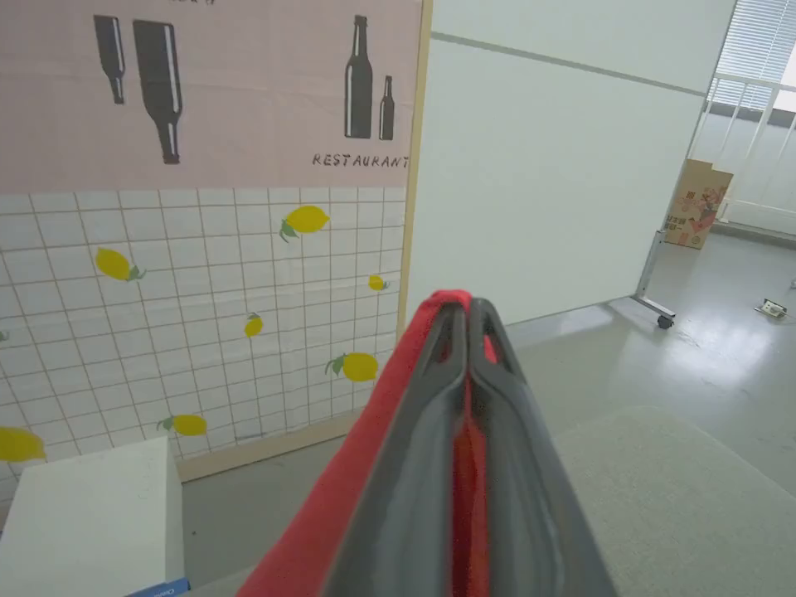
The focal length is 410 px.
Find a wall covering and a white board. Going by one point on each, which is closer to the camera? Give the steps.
Wall covering: pixel (167, 135), depth ≈ 57.2 cm
White board: pixel (554, 148), depth ≈ 117.0 cm
Compare the depths: 57.2 < 117.0
Closer to the camera: wall covering
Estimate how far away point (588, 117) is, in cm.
117.8
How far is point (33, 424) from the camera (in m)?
0.66
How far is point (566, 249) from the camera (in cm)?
140.9
